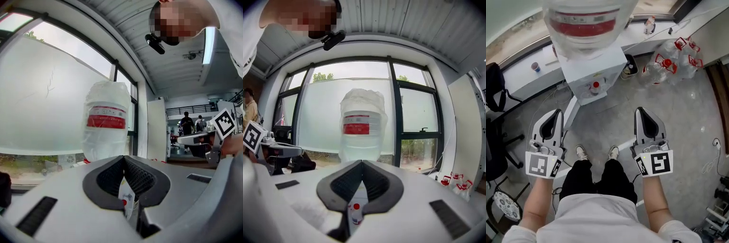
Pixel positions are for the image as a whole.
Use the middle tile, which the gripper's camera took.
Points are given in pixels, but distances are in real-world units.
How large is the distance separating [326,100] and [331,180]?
123.1 centimetres

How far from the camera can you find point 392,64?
1054mm

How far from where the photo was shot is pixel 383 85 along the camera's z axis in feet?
3.521

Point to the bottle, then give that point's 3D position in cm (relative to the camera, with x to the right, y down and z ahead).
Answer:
[361,126], at (-1.3, 2.2, 34.7)

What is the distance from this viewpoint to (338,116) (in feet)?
3.347

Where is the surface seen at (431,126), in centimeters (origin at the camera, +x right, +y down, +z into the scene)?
(109.6, 7.3, 93.0)

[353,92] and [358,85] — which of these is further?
[358,85]

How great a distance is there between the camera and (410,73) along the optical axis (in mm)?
1147

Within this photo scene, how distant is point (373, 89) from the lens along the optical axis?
3.493ft

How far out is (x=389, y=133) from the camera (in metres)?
0.951

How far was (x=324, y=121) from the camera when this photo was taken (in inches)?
39.96

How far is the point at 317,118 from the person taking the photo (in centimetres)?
102.6

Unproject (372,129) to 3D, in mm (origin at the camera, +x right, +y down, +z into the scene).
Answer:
(41, 39, 350)

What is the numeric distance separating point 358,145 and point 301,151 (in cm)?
23.8

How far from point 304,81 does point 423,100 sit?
215.9 cm

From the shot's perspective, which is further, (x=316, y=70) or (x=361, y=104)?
(x=316, y=70)

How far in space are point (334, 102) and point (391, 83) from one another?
0.940m

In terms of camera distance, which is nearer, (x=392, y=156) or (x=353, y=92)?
(x=353, y=92)
